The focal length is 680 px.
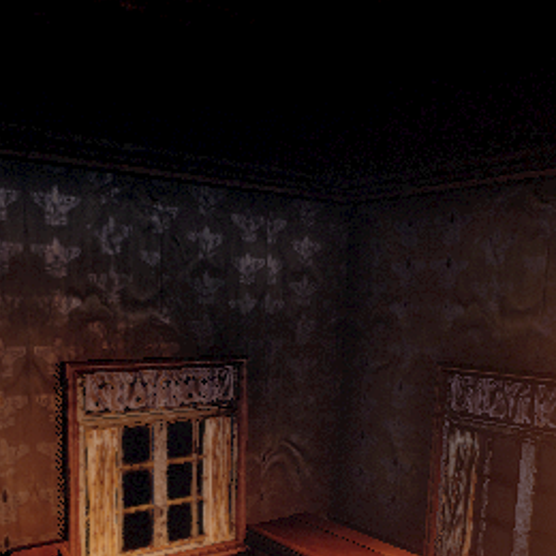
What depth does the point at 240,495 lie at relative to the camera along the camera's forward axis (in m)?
5.48

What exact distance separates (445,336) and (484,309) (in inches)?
15.6

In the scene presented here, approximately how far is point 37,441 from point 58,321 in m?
0.84

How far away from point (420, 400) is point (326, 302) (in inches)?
48.5

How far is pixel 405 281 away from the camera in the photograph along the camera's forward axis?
5.83 meters

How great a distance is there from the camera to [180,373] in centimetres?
519

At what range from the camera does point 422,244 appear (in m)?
5.72

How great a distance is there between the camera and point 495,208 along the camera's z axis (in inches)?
206

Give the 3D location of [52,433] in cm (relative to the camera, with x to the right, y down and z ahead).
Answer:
(-158, 108, 457)

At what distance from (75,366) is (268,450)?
1.96 metres

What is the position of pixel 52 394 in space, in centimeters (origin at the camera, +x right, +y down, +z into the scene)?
(-156, 81, 459)

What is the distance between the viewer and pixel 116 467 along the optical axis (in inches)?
193

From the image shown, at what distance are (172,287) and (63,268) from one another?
0.86 metres

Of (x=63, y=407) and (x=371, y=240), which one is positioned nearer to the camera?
(x=63, y=407)

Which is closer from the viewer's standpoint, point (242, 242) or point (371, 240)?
point (242, 242)

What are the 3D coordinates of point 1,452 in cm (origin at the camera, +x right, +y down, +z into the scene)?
(-185, 116, 434)

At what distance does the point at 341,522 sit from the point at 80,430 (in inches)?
110

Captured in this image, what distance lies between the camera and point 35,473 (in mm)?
4482

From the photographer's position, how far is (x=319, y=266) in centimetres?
616

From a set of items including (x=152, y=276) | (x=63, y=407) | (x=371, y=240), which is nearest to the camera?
(x=63, y=407)

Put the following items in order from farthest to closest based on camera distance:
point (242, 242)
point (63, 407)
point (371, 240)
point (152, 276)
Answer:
1. point (371, 240)
2. point (242, 242)
3. point (152, 276)
4. point (63, 407)

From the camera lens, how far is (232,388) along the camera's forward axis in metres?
5.47
